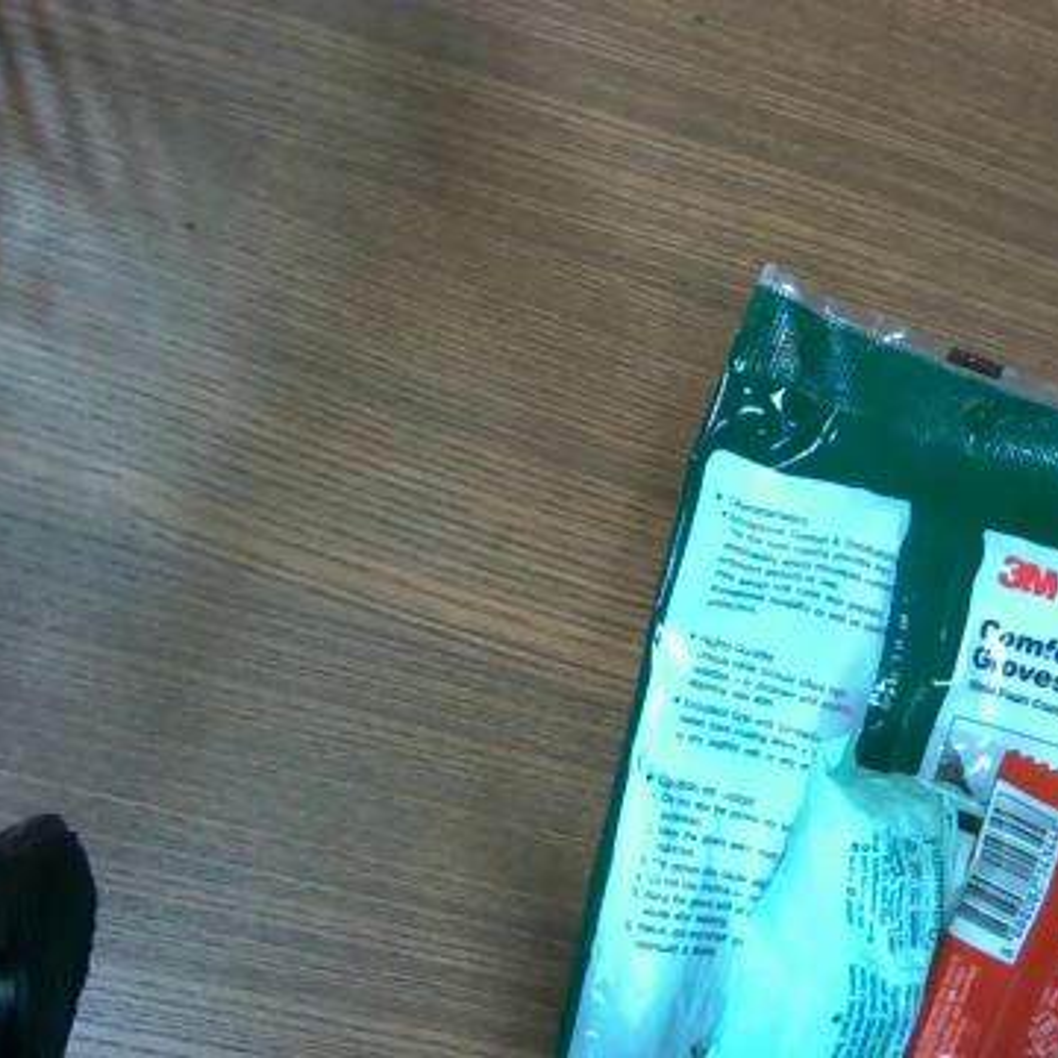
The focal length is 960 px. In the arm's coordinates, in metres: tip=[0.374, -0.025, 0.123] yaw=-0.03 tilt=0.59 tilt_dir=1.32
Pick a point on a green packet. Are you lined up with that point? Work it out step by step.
Green packet: at (933, 577)
Where the gripper would land: (541, 738)
Offset right in the image ≈ 0.093 m
Offset up in the image ≈ 0.040 m
Image right, in the arm's axes = (cos(yaw), sin(yaw)) = (cos(-0.03), sin(-0.03)) = (1.000, -0.030)
Image up, in the arm's axes = (-sin(yaw), cos(yaw)) = (0.030, 1.000)
Move = offset right · image right + offset up · image up = 0.093 · (1.000, -0.030) + 0.040 · (0.030, 1.000) = (0.094, 0.037) m
Goal = tip + move = (0.374, -0.025) + (0.094, 0.037) = (0.468, 0.012) m
Length of the move = √(0.094² + 0.037²) = 0.101 m
Lined up (within 0.02 m)? 0.101 ≥ 0.02, so no
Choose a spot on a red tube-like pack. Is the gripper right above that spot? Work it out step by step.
Red tube-like pack: at (1035, 921)
Where the gripper would land: (541, 738)
Offset right in the image ≈ 0.096 m
Offset up in the image ≈ -0.030 m
Image right, in the arm's axes = (cos(yaw), sin(yaw)) = (cos(-0.03), sin(-0.03)) = (1.000, -0.030)
Image up, in the arm's axes = (-sin(yaw), cos(yaw)) = (0.030, 1.000)
Move = offset right · image right + offset up · image up = 0.096 · (1.000, -0.030) + (-0.030) · (0.030, 1.000) = (0.095, -0.033) m
Goal = tip + move = (0.374, -0.025) + (0.095, -0.033) = (0.469, -0.058) m
Length of the move = √(0.095² + (-0.033)²) = 0.101 m
Lined up (within 0.02 m)? 0.101 ≥ 0.02, so no
